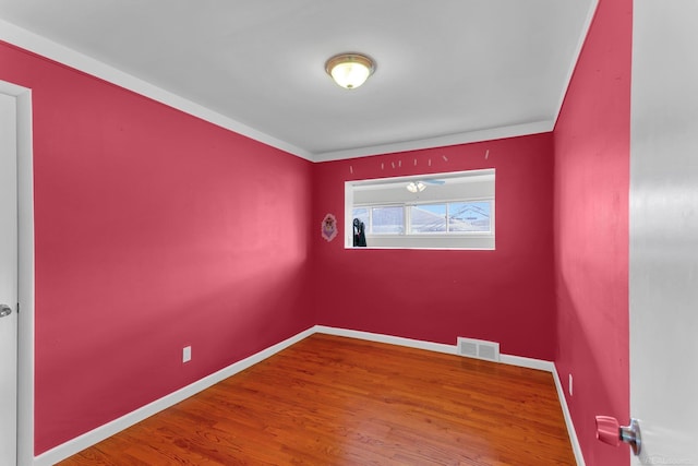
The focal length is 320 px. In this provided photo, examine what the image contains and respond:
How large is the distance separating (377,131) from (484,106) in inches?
42.3

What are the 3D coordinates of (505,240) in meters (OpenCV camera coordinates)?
(1.63, 0.08, 3.36)

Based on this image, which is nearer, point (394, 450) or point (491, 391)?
point (394, 450)

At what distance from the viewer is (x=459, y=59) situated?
6.69 ft

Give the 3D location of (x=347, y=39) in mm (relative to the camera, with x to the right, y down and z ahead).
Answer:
(-9, -1101, 1836)

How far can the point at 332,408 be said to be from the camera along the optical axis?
2459 mm

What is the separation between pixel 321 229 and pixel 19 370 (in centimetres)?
306

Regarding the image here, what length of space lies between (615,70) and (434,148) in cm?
251

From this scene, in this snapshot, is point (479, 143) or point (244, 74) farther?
point (479, 143)

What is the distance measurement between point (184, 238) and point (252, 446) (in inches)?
64.0

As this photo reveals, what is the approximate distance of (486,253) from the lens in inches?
135

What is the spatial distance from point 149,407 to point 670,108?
3084mm

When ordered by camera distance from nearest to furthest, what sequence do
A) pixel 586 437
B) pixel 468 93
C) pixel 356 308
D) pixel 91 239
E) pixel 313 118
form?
pixel 586 437, pixel 91 239, pixel 468 93, pixel 313 118, pixel 356 308

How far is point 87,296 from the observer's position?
6.66 ft

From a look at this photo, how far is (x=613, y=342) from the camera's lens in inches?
47.5

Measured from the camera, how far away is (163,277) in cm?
249

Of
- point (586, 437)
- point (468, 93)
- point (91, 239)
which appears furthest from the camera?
point (468, 93)

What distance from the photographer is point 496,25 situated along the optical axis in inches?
67.8

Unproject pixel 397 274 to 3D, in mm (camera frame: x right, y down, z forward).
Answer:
(583, 498, 3867)

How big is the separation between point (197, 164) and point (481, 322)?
3186mm

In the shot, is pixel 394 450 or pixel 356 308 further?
pixel 356 308

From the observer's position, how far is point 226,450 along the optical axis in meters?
1.99

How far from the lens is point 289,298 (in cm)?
391
